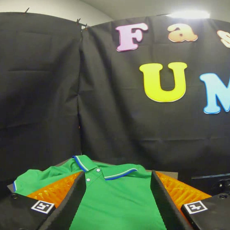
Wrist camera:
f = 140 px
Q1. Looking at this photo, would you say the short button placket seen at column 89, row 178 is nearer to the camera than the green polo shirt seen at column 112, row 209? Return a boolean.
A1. false

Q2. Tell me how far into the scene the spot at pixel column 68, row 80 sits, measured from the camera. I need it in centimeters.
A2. 91.4 centimeters

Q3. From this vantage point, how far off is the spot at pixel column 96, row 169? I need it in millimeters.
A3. 310 millimeters

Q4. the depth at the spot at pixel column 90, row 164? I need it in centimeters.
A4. 32.1 centimeters

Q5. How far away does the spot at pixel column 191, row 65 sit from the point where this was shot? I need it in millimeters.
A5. 757 millimeters

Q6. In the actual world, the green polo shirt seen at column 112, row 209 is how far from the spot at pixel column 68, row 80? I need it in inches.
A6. 36.9 inches

